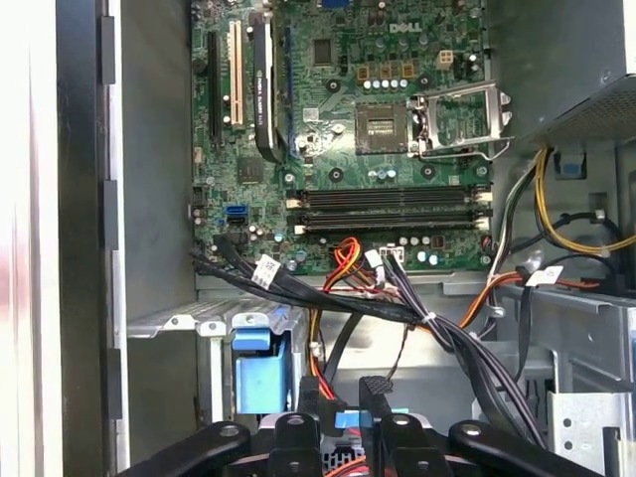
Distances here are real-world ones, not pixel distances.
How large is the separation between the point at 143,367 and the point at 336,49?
28.2 centimetres

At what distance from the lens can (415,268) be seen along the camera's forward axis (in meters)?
0.320

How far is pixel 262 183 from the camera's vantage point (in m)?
0.328

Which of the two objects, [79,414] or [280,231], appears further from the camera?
[280,231]

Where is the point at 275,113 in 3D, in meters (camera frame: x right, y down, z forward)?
(-0.026, -0.085, 0.260)

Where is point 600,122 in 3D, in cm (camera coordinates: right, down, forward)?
(17.9, -7.6, 24.5)

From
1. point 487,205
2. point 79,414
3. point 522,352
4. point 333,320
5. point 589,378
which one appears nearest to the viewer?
point 79,414

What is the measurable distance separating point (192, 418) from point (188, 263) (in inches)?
4.93

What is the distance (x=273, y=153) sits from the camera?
27.4cm

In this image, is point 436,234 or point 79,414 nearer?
point 79,414

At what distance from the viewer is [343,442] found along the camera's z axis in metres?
0.332

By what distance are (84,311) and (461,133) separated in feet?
0.953

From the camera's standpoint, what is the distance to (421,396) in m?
0.335

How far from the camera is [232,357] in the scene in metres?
0.190

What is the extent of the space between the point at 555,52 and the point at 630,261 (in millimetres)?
175

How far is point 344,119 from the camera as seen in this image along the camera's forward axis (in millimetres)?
326

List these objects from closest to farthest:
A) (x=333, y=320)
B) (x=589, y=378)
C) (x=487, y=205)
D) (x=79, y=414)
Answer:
1. (x=79, y=414)
2. (x=589, y=378)
3. (x=487, y=205)
4. (x=333, y=320)

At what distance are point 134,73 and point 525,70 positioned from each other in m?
0.257

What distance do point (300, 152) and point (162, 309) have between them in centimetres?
16.3

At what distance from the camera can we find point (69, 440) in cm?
17.1

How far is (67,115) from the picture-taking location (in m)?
0.174

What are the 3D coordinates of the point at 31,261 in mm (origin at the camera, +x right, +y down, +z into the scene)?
(-260, 17, 357)

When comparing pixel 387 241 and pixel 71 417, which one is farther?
pixel 387 241
